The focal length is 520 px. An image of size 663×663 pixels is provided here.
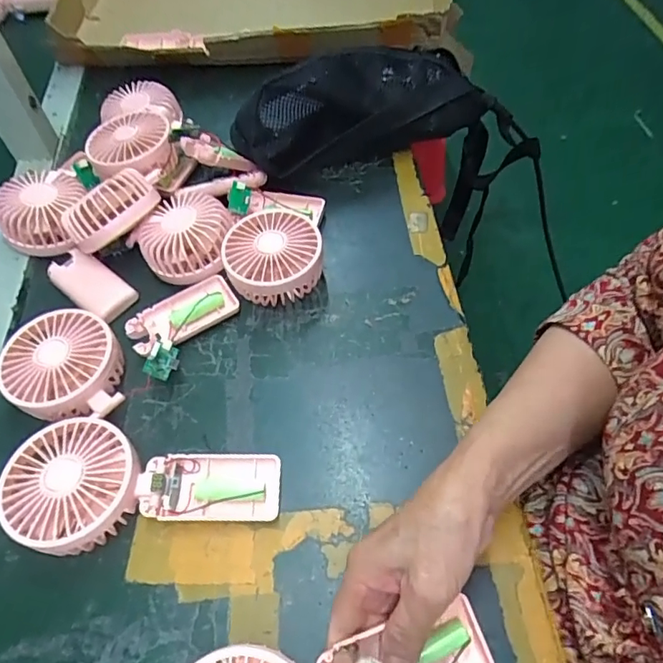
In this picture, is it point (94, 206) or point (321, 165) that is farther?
point (321, 165)

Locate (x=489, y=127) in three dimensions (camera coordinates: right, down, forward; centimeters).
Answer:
(17.9, -23.1, 59.2)

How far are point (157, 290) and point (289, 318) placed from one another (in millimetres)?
139

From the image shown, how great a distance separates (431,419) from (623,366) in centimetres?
13.6

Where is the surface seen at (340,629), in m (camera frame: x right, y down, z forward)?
(0.005, 0.169, 0.298)

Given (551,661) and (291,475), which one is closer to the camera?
(551,661)

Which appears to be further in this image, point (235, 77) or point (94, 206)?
point (235, 77)

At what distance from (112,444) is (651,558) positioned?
0.33 m

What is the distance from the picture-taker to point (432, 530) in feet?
0.92

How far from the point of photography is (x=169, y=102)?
1.954 ft

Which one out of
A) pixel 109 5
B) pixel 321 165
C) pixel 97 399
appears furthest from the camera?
pixel 109 5

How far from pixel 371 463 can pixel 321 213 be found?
0.26 metres

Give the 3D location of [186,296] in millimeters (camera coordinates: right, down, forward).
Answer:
(-130, -32, 471)

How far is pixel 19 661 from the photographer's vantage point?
331 millimetres

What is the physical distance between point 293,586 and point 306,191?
1.207 feet

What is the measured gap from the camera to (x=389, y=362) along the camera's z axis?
0.43m

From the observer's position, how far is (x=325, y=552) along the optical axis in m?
0.35

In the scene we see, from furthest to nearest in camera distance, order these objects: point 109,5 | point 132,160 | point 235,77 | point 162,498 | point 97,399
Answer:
1. point 109,5
2. point 235,77
3. point 132,160
4. point 97,399
5. point 162,498

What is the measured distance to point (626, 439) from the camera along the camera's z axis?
0.886 ft

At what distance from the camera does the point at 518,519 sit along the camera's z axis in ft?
1.17

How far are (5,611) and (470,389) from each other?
357 millimetres

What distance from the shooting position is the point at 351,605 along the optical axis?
296 millimetres

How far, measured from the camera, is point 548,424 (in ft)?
1.03
